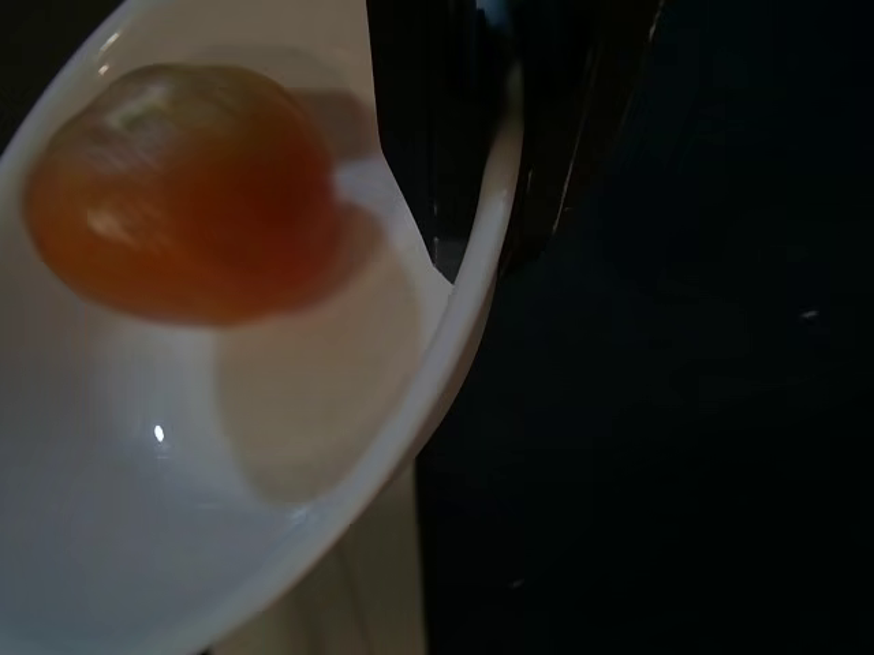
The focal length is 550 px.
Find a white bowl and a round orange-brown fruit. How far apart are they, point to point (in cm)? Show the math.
White bowl: at (205, 491), depth ≈ 13.9 cm
Round orange-brown fruit: at (185, 190), depth ≈ 11.8 cm
Offset in the image plane ≈ 7.1 cm
Depth offset = 13.9 - 11.8 = 2.1 cm
Total distance = √(offset in the image plane² + depth offset²) = √(7.1² + 2.1²) = 7.4 cm
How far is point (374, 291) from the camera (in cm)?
14.1
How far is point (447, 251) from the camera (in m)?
0.08
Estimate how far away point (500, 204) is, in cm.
6.9
